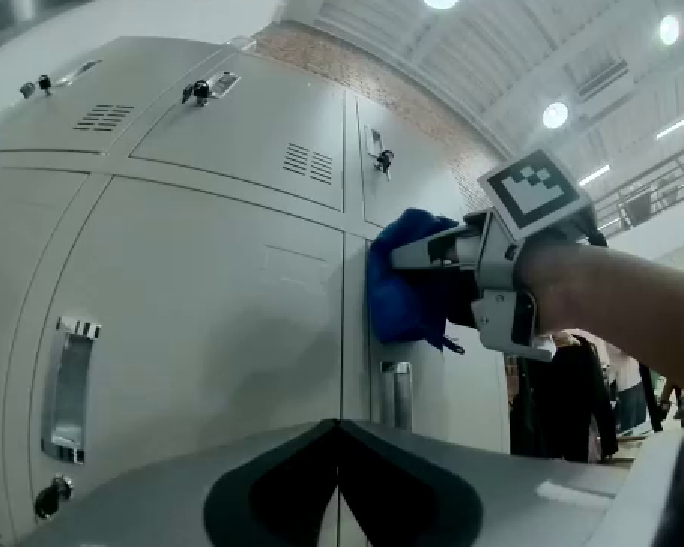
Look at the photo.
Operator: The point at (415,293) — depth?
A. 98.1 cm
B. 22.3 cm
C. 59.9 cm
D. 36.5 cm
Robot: B
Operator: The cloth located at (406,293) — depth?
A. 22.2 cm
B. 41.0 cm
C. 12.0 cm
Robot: A
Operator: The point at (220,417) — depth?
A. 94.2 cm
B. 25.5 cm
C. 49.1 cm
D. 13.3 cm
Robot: D
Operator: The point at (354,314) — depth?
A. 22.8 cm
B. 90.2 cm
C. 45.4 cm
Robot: A
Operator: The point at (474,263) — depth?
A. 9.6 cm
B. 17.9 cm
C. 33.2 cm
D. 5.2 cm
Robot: B
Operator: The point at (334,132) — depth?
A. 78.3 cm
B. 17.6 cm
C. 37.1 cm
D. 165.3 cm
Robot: C
